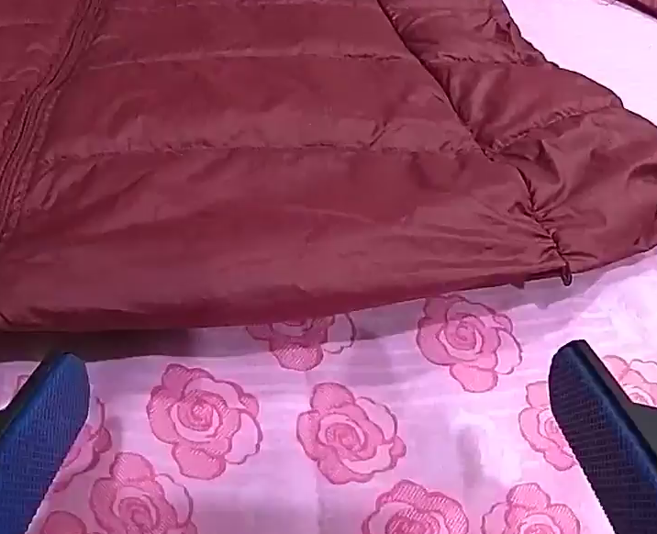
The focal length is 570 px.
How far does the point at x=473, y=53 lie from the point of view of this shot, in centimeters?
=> About 23.6 cm.
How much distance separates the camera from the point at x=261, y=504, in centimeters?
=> About 15.3 cm.
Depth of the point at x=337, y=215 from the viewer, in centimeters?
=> About 15.7 cm.
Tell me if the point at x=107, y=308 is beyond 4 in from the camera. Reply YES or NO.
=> YES.
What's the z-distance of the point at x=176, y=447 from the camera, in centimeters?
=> About 16.1 cm.
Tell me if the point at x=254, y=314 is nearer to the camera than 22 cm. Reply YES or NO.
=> YES.
